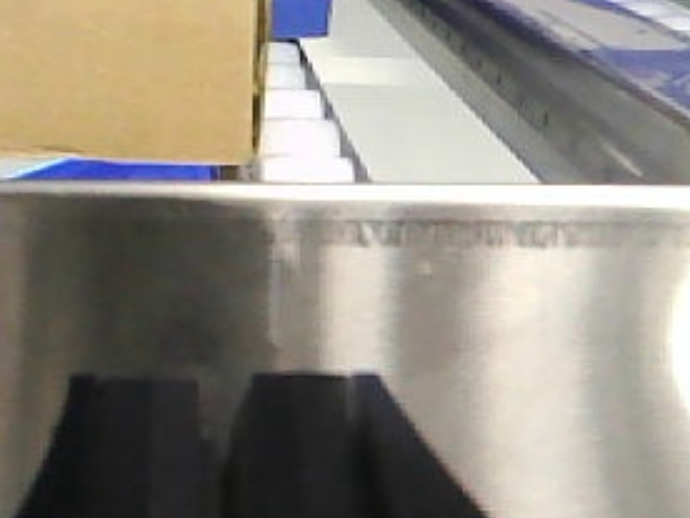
### Find the distance between the surface at (198,439) and the camera. Answer in a sentence.
That's 10.3 cm.

### How far does the camera sit from the surface at (246,291)? Tell me briefly.
About 21.0 cm from the camera.

### Seen from the camera, which is farther off, the surface at (343,401) or the surface at (631,236)? Tell me briefly.
The surface at (631,236), by depth.

### Report the depth value at the surface at (331,414). Answer in a sentence.
It's about 11.1 cm away.

### distance from camera to the surface at (331,441)? Tell me briefly.
Roughly 10.8 cm.

